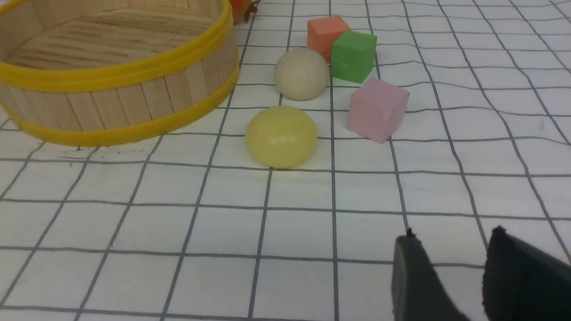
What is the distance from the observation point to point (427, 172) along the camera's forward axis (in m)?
0.298

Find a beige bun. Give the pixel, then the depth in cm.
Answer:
[301, 73], 35.0 cm

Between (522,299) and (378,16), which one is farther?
(378,16)

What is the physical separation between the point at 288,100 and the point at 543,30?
0.303m

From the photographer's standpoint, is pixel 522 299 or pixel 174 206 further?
pixel 174 206

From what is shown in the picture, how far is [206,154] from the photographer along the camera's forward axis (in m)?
0.321

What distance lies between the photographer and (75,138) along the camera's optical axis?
324 mm

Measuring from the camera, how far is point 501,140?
320 mm

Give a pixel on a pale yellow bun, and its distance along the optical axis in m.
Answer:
(281,136), 0.286 m

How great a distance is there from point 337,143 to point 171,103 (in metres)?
0.138

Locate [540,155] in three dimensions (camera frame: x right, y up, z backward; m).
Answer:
(0.186, 0.009, -0.307)

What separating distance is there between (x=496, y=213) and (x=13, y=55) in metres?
0.438

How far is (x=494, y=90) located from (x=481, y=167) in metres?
0.109

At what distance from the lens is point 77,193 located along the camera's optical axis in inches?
11.61

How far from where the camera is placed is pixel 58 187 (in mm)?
300

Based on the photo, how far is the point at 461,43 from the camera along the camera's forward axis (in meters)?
0.433

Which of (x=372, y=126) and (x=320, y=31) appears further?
(x=320, y=31)

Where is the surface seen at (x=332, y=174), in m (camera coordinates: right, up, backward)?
(0.029, -0.005, -0.300)

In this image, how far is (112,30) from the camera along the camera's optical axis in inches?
16.41
